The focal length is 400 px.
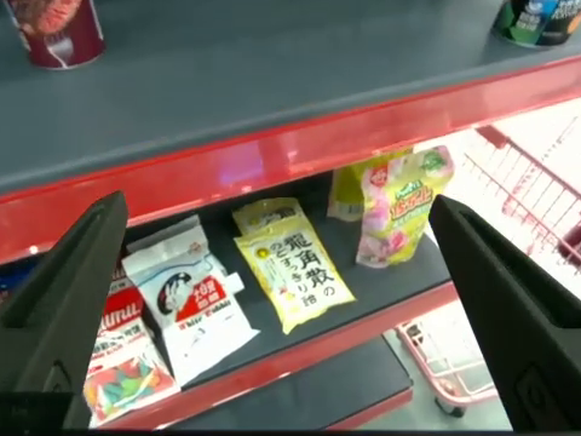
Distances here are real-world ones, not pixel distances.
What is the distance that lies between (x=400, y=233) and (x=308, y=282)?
0.17 metres

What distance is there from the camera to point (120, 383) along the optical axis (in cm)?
52.1

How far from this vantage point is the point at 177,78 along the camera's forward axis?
31.6 centimetres

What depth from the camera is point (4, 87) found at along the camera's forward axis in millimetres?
300

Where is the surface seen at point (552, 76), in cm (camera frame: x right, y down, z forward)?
(22.9, -12.4, 37.6)

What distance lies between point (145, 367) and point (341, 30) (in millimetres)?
486

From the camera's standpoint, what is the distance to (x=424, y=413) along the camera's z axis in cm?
103.9

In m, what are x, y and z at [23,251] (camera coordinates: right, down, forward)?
(-0.166, 0.021, 0.231)

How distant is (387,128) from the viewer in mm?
316

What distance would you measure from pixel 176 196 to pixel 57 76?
0.544 feet

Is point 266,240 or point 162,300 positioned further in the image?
point 266,240

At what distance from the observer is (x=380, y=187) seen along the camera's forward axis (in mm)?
617

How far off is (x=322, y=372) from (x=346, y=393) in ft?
0.23

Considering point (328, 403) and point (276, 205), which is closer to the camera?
point (276, 205)

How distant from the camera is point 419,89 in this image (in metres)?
0.32

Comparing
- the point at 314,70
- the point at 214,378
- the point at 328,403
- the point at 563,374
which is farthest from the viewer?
the point at 328,403

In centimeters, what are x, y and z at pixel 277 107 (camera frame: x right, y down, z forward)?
(-1.0, -7.9, 28.7)

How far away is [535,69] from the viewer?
0.36 meters

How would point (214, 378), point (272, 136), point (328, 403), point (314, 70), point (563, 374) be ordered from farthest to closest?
point (328, 403)
point (214, 378)
point (314, 70)
point (272, 136)
point (563, 374)

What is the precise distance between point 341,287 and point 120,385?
0.37m

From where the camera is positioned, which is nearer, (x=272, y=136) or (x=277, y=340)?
(x=272, y=136)

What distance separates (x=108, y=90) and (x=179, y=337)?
0.38m

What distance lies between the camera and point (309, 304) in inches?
24.83
